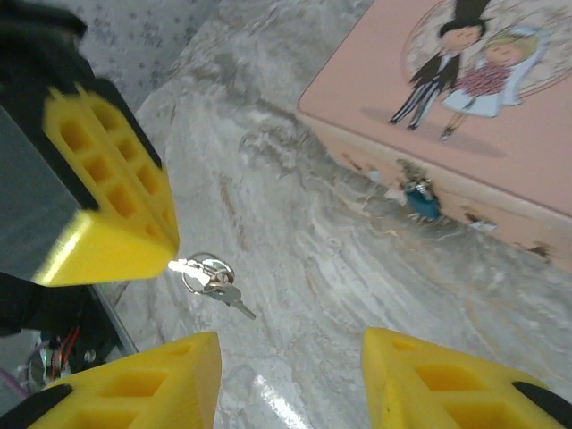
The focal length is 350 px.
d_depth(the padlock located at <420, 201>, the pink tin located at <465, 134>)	4 centimetres.
